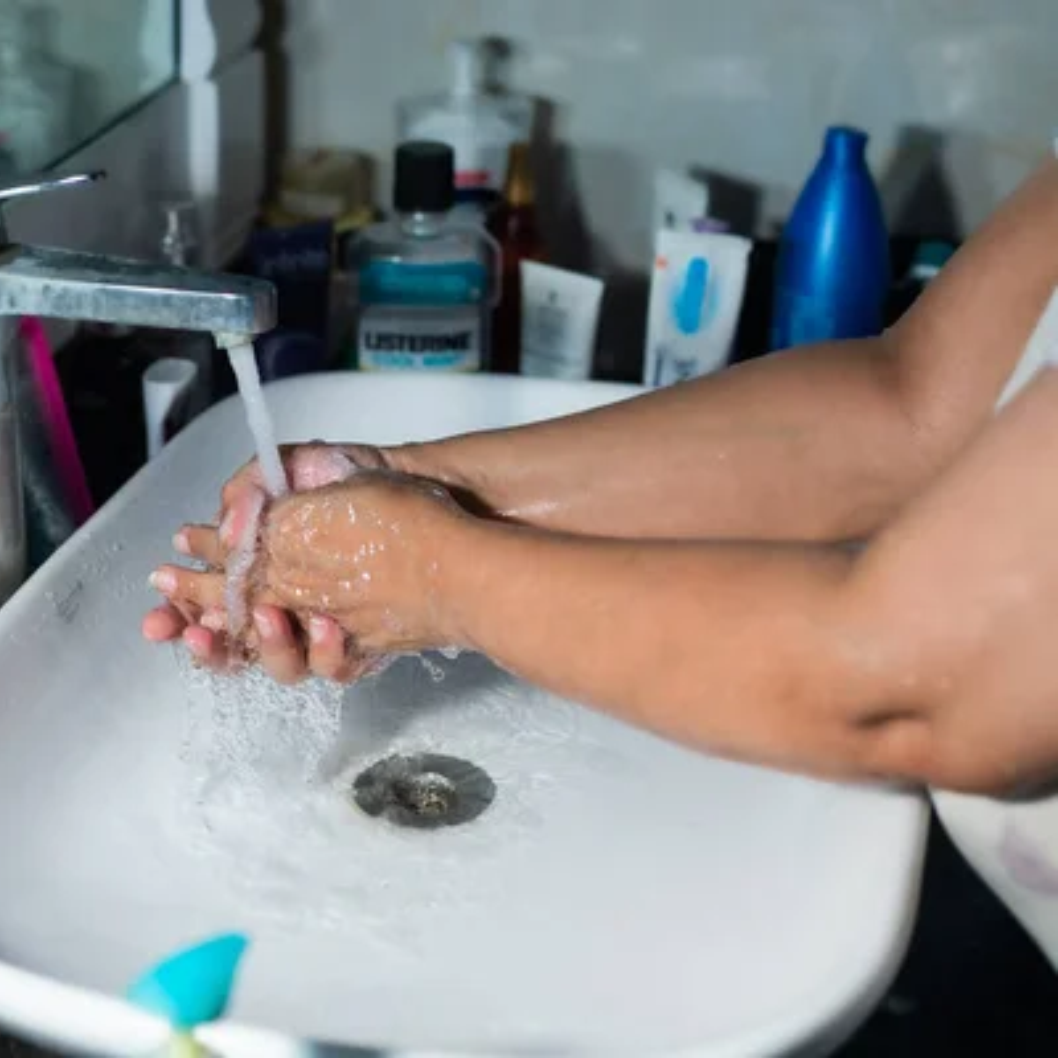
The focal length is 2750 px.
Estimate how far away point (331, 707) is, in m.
1.456
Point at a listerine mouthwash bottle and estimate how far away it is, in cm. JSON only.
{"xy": [424, 276], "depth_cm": 181.7}
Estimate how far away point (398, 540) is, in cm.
128.1
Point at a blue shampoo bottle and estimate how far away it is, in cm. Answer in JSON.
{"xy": [834, 252], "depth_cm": 182.4}
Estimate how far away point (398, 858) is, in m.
1.362
